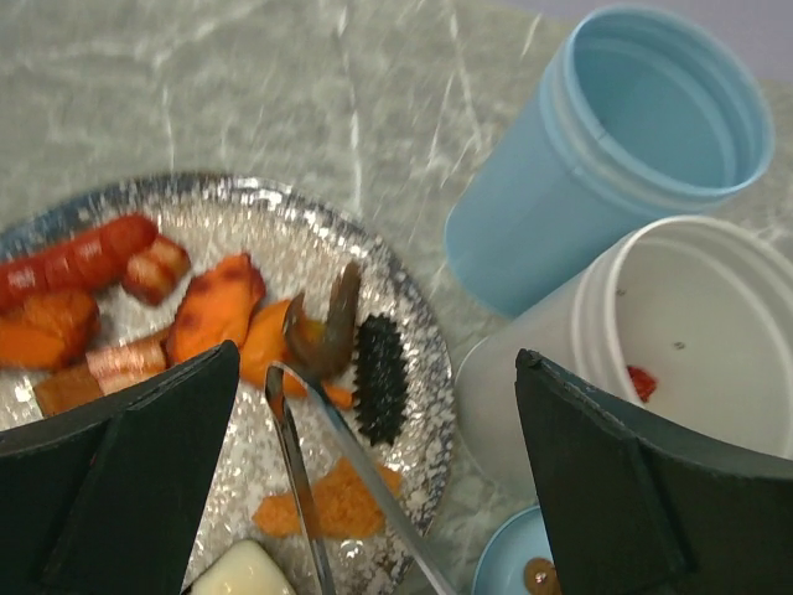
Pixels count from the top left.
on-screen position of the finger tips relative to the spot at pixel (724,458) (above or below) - Above.
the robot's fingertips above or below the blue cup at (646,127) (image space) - Below.
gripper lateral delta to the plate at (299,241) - Left: 5.5 cm.
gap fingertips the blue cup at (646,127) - 22.8 cm.
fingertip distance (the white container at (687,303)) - 16.9 cm.
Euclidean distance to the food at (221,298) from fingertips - 13.4 cm.
